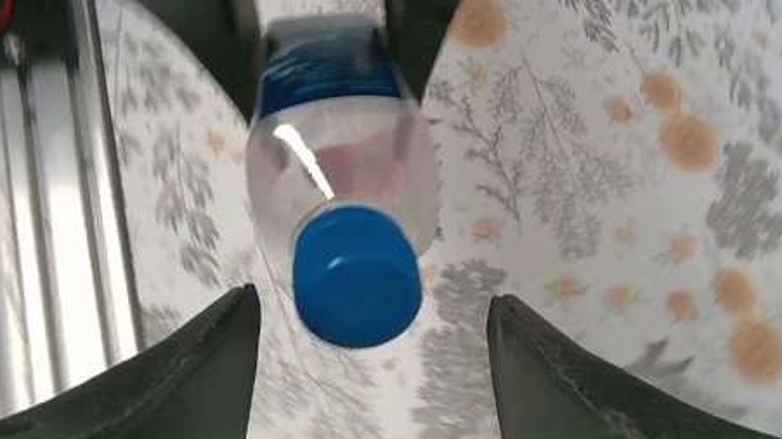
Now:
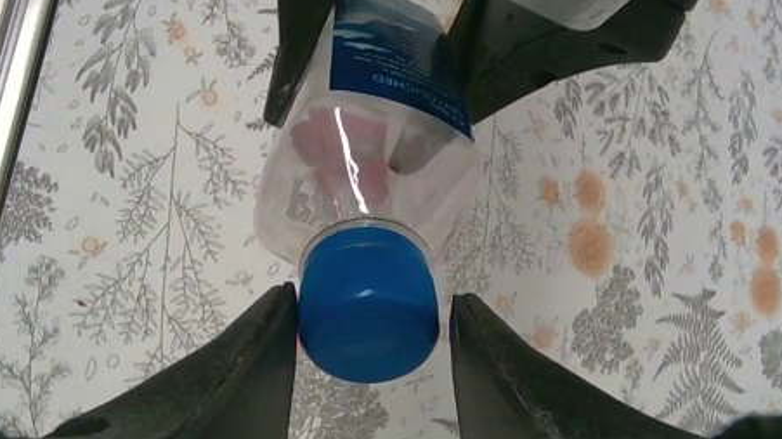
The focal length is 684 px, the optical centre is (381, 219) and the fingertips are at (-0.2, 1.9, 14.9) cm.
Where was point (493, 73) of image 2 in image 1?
[405, 33]
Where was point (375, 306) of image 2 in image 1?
[348, 270]
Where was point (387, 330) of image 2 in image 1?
[369, 292]
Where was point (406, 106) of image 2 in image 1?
[329, 103]
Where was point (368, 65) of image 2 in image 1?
[292, 83]
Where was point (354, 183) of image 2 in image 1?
[318, 181]
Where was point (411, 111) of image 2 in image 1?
[335, 101]
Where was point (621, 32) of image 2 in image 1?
out of view
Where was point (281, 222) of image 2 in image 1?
[274, 238]
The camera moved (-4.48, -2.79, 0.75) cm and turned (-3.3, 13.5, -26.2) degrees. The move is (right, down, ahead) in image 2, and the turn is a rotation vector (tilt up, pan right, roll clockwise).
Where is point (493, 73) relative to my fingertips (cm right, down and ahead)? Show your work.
In image 1: (405, 33)
Lens distortion: small
Without the rotation = (405, 33) rotated by (3.3, -13.5, 26.2) degrees = (338, -16)
Parallax in x = 338 − 493 = -155 px
Pixels from centre = 338 − 381 = -43 px
Depth = (focal length × move right − pixels from centre × move ahead) / parallax = (684 × (-4.48) − (-43) × 0.75) / (-155) = (-3064.32 − (-32.25)) / (-155) = -3032.07 / (-155) = 19.6 cm
Right of the camera = (x − centre x) × depth / focal length = (493 − 381) × 19.6 / 684 = 3.2 cm
Down from the camera = (y − centre y) × depth / focal length = (73 − 219) × 19.6 / 684 = -4.2 cm
From the fingertips = (right, down, depth) − fingertips = (3.2, -4.2, 19.6) − (-0.2, 1.9, 14.9) = (3.4, -6.1, 4.7) cm
Is that point where the fingertips would close? no
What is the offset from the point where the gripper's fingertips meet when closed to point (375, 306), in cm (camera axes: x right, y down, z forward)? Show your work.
In image 1: (348, 270)
Lens distortion: small
Without the rotation = (348, 270) rotated by (3.3, -13.5, 26.2) degrees = (176, 175)
Parallax in x = 176 − 375 = -199 px
Pixels from centre = 176 − 381 = -205 px
Depth = (focal length × move right − pixels from centre × move ahead) / parallax = (684 × (-4.48) − (-205) × 0.75) / (-199) = (-3064.32 − (-153.75)) / (-199) = -2910.57 / (-199) = 14.6 cm
Right of the camera = (x − centre x) × depth / focal length = (375 − 381) × 14.6 / 684 = -0.1 cm
Down from the camera = (y − centre y) × depth / focal length = (306 − 219) × 14.6 / 684 = 1.9 cm
From the fingertips = (right, down, depth) − fingertips = (-0.1, 1.9, 14.6) − (-0.2, 1.9, 14.9) = (0.1, 0.0, -0.3) cm
Is that point where the fingertips would close? yes
